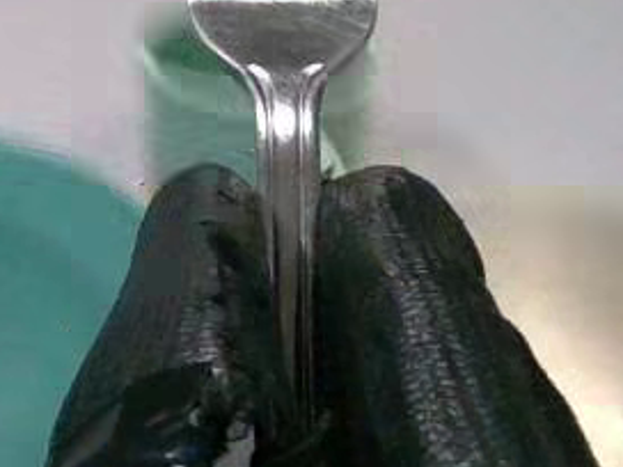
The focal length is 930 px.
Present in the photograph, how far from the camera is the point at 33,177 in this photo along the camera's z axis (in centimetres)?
27.6

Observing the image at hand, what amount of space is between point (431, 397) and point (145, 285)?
24 millimetres

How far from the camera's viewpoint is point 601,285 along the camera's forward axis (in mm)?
275

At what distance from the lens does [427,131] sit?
1.284 ft

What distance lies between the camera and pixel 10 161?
28.1cm

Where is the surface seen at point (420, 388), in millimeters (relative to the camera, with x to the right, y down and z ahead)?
(7, 10, 66)

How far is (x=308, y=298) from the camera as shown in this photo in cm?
9.3

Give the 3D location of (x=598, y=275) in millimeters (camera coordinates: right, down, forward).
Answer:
(81, 11, 277)

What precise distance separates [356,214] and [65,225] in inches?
7.58

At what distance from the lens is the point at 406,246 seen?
7.8 centimetres

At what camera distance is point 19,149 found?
0.927 feet

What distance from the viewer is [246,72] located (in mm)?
111

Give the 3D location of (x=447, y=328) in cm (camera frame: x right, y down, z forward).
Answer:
(1.0, 0.7, 6.9)

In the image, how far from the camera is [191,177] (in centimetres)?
9.5

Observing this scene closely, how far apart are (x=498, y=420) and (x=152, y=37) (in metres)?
0.266

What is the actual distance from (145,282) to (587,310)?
216mm

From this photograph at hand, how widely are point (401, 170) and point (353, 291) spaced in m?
0.021
